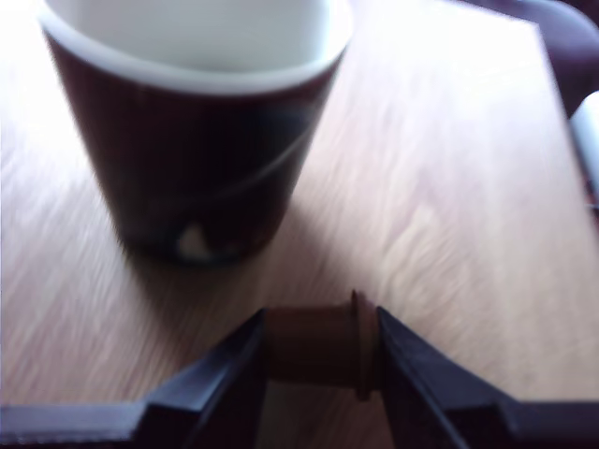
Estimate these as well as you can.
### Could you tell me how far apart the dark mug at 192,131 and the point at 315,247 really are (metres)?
0.084 m

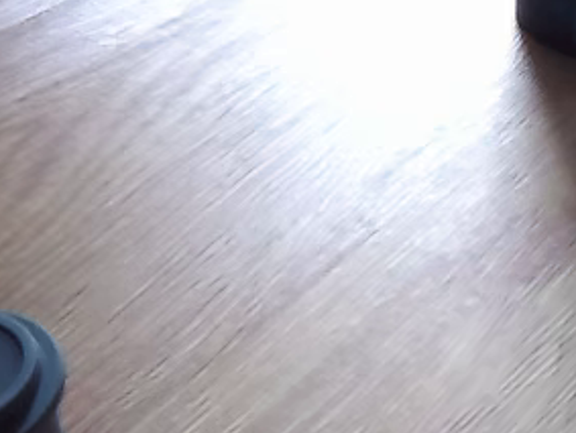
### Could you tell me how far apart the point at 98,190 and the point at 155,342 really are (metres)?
0.061 m

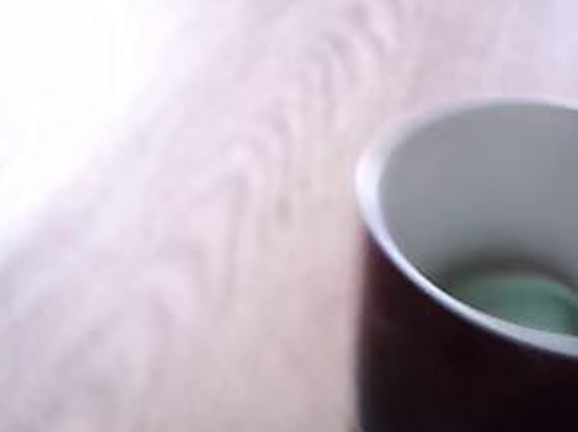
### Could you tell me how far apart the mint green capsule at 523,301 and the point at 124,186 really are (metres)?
0.145 m

